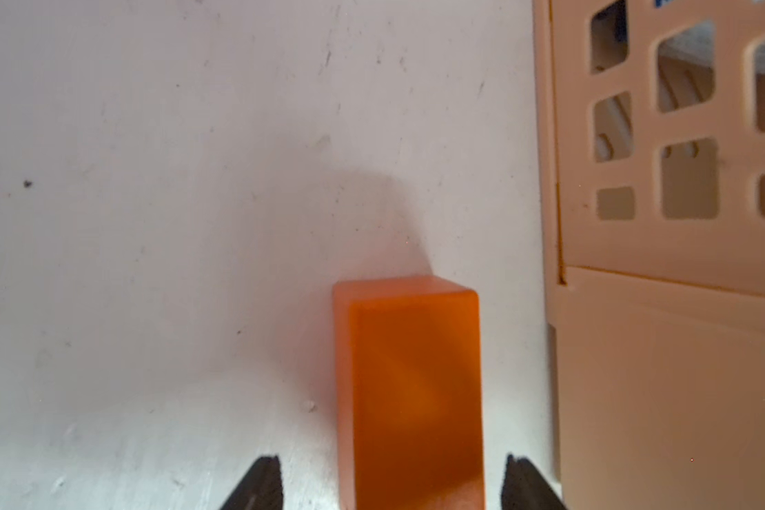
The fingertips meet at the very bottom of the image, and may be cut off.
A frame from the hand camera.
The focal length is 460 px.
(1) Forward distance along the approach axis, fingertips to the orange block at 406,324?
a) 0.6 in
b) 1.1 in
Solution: a
